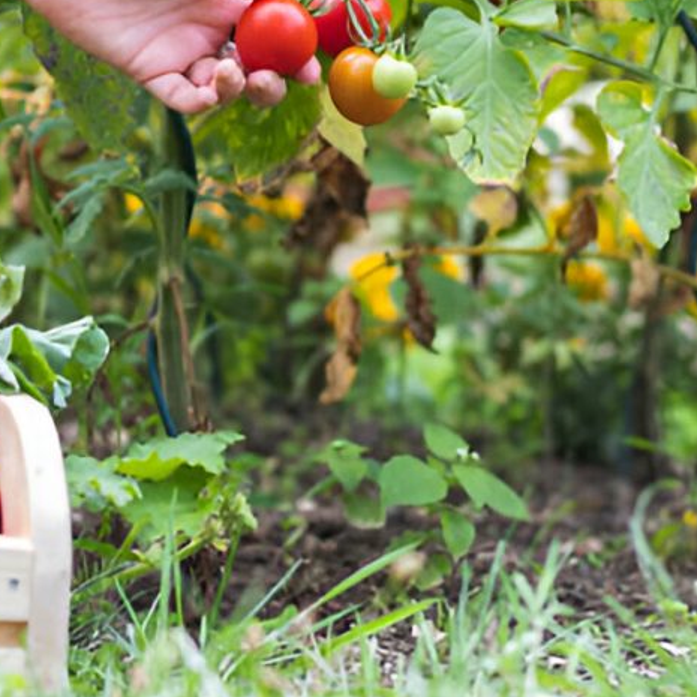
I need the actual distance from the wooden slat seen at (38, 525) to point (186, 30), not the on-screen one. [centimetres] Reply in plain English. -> A string stretched from the wooden slat seen at (38, 525) to point (186, 30) would measure 39 centimetres.
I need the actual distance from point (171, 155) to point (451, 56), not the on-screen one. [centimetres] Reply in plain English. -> A string stretched from point (171, 155) to point (451, 56) would measure 24 centimetres.
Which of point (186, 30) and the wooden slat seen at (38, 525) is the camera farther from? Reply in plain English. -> Of the two, point (186, 30) and the wooden slat seen at (38, 525), the farther is point (186, 30).
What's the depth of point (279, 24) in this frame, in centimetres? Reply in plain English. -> Relative to the camera, point (279, 24) sits at a depth of 143 centimetres.
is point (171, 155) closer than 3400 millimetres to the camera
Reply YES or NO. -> YES.
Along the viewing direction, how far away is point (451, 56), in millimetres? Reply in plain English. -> Looking through the camera, point (451, 56) is about 1438 millimetres away.
